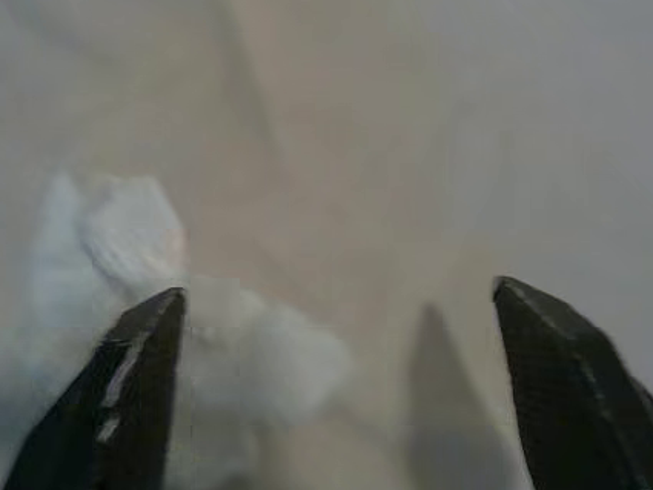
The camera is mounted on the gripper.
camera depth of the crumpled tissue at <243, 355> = 14 centimeters
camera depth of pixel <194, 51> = 19 centimeters
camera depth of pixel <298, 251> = 15 centimeters
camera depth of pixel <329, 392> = 13 centimeters
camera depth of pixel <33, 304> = 15 centimeters
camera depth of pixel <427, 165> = 16 centimeters
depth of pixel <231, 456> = 13 centimeters
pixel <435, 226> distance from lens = 15 centimeters
